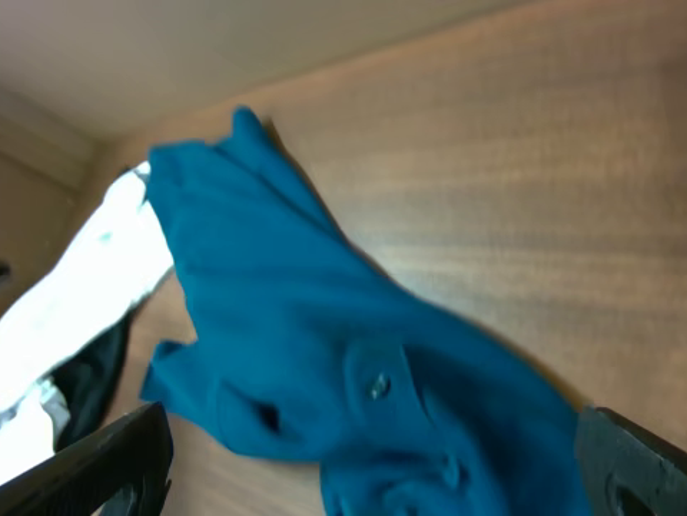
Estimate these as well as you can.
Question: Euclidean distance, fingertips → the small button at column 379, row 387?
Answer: 13 cm.

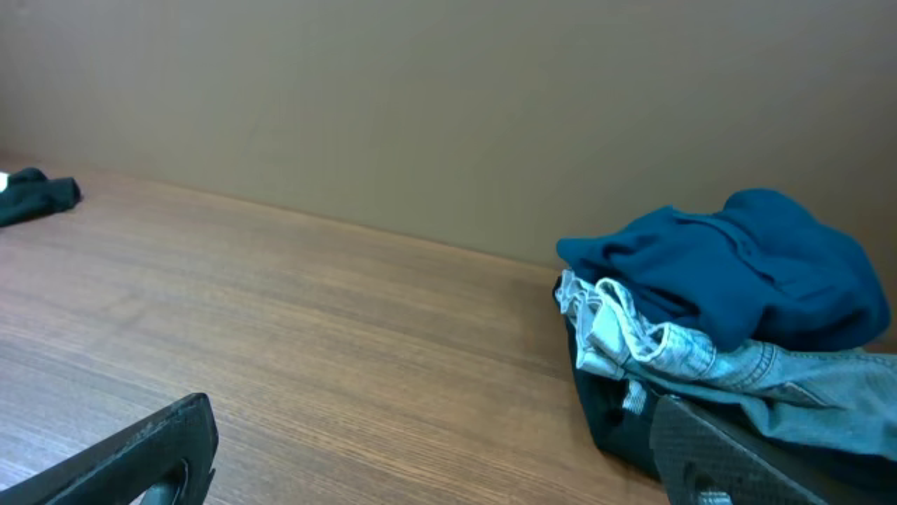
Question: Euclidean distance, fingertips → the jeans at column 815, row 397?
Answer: 37 cm.

